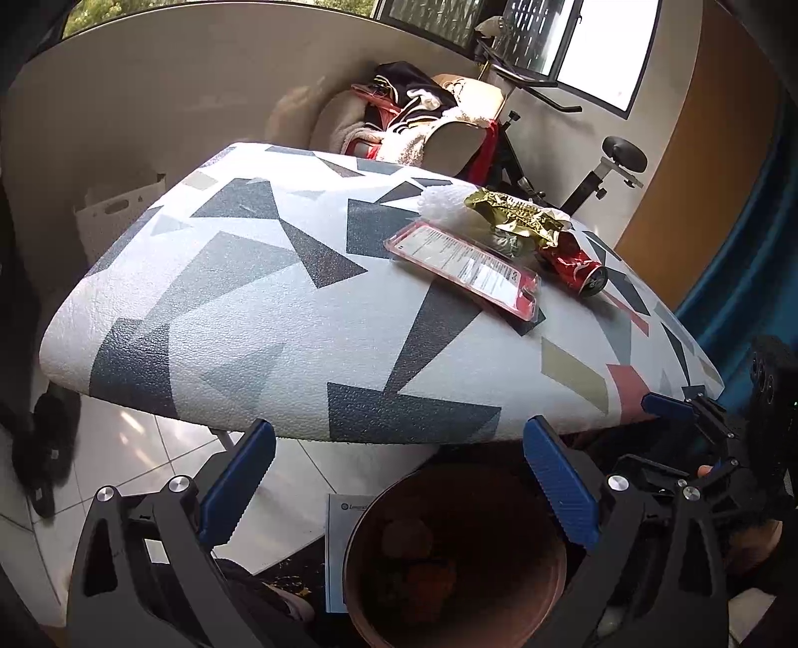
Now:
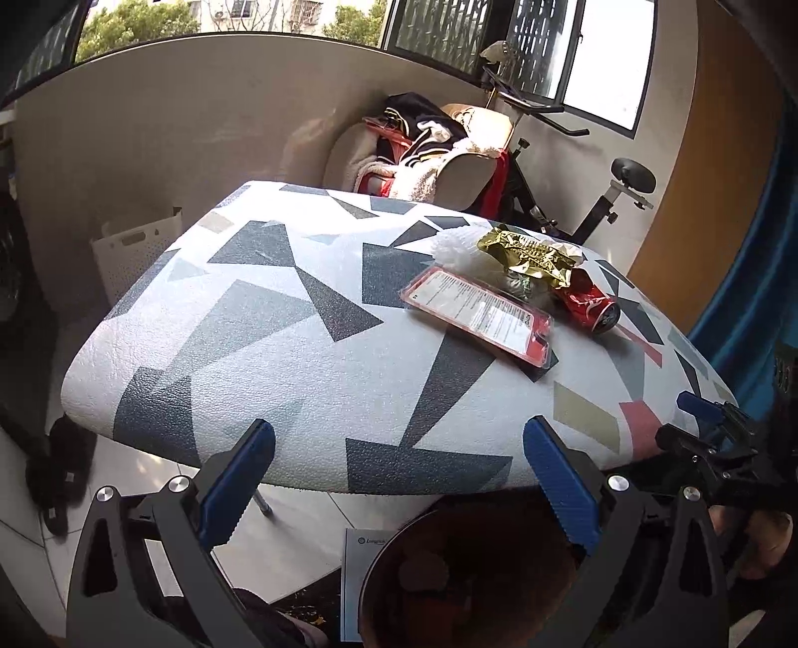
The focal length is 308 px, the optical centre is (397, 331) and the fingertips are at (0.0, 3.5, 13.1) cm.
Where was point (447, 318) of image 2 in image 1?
[433, 268]
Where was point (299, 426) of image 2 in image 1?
[279, 370]
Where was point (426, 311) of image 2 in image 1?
[412, 261]
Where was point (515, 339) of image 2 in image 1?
[502, 292]
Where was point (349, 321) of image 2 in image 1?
[333, 269]
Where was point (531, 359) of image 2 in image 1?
[518, 312]
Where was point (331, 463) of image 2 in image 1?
[312, 408]
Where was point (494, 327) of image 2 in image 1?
[480, 279]
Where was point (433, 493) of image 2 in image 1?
[418, 443]
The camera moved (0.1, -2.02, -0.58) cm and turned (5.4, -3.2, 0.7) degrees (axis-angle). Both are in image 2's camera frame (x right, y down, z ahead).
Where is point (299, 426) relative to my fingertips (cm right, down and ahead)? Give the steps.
In image 1: (279, 370)
Lens distortion: too large to triangulate
Estimated depth ~ 18.9 cm
Right of the camera ~ -6.4 cm
Down from the camera ~ 6.3 cm
From the fingertips = (right, down, depth) - fingertips = (-6.4, 6.3, 18.9) - (0.0, 3.5, 13.1) = (-6.4, 2.8, 5.8) cm
Between the fingers? no
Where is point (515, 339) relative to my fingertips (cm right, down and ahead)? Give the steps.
In image 1: (502, 292)
Lens distortion: too large to triangulate
Estimated depth ~ 28.8 cm
Right of the camera ~ 11.7 cm
Down from the camera ~ 0.8 cm
From the fingertips = (right, down, depth) - fingertips = (11.7, 0.8, 28.8) - (0.0, 3.5, 13.1) = (11.7, -2.7, 15.7) cm
Between the fingers? no
